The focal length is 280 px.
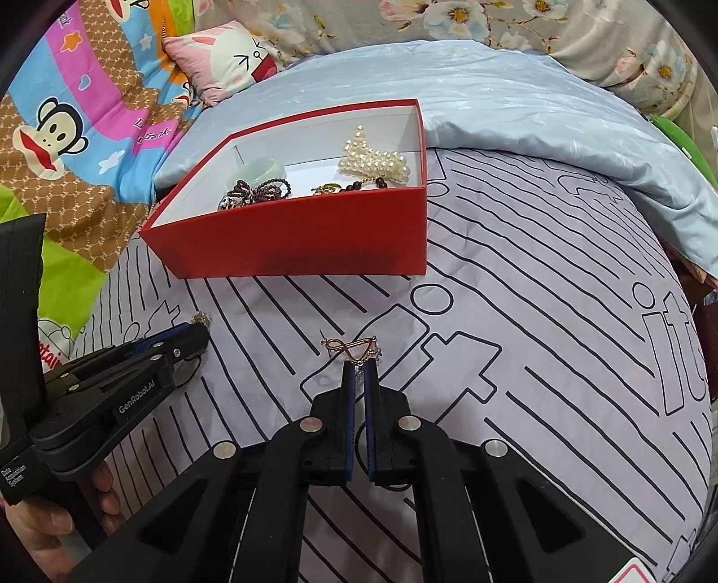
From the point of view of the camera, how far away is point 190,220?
156 mm

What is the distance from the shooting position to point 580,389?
114mm

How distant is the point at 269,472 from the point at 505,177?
280 mm

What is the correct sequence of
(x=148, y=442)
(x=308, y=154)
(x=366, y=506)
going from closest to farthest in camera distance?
1. (x=366, y=506)
2. (x=148, y=442)
3. (x=308, y=154)

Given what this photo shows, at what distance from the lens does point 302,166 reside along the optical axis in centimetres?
29.4

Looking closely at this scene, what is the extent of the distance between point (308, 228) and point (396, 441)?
122mm

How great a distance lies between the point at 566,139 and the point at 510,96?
15.8 centimetres

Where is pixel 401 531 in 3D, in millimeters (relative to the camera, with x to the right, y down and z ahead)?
(19, 110, 98)

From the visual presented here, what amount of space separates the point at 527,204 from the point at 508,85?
37.0cm

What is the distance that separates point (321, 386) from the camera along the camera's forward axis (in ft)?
0.484

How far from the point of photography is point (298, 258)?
17.8 cm

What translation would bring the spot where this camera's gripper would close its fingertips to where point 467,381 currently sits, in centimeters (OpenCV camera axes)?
(5.5, 0.5, 0.5)

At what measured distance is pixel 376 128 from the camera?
255mm

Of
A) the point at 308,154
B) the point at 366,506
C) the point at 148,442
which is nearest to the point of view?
the point at 366,506

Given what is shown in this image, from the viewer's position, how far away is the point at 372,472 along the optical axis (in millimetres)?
65

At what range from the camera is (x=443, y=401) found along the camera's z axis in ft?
0.430

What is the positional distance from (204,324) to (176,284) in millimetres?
74

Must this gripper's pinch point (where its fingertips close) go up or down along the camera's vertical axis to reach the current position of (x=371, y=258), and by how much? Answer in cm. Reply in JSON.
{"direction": "up", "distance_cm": 6.3}

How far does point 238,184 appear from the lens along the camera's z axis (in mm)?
246

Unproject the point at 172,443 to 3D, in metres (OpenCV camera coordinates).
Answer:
(-0.128, 0.096, 0.138)

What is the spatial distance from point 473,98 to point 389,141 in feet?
0.548

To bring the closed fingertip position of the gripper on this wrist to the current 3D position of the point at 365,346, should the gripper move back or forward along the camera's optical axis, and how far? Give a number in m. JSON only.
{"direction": "forward", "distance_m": 0.023}

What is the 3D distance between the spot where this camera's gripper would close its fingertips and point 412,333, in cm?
4.2

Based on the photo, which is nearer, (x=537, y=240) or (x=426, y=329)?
(x=426, y=329)

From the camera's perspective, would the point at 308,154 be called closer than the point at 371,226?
No

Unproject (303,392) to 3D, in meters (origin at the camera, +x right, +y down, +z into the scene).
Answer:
(-0.032, 0.051, 0.147)
